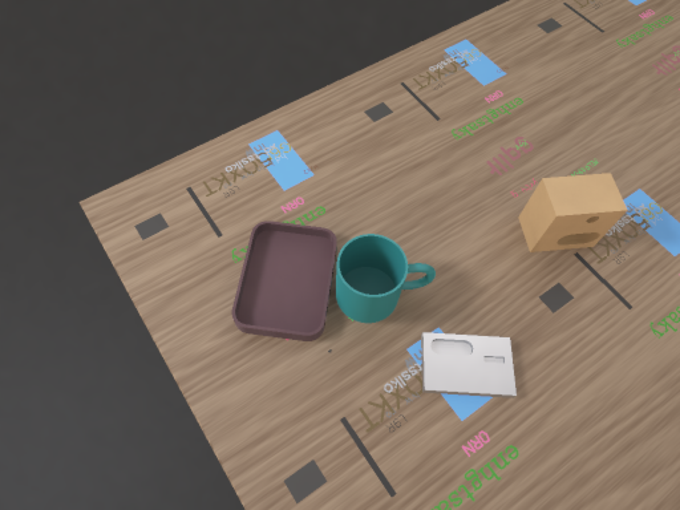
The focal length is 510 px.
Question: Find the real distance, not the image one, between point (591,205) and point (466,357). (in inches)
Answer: 8.7

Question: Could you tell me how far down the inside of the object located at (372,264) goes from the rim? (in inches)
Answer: 2.8

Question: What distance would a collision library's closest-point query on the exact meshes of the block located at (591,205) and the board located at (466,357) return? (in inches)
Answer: 4.9

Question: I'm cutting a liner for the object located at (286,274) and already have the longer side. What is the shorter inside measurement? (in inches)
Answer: 3.8

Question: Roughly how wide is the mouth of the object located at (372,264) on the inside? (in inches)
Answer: 2.8

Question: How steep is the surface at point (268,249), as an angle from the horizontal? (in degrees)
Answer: 0

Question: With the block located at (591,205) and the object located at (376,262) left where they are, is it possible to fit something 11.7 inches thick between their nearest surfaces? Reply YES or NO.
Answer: NO

